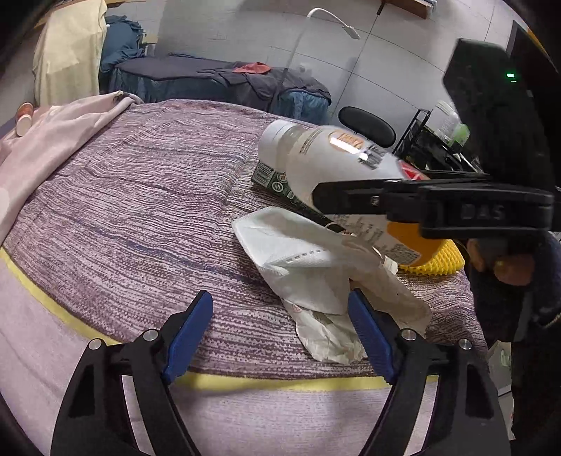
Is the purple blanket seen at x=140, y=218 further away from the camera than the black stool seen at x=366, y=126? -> No
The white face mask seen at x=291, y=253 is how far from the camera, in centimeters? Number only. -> 13.5
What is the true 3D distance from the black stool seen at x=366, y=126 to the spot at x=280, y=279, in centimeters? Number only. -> 104.4
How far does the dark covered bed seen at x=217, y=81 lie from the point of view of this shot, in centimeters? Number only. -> 60.7
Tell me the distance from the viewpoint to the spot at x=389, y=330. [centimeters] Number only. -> 7.5
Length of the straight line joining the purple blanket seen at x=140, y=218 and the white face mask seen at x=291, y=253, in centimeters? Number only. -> 14.7
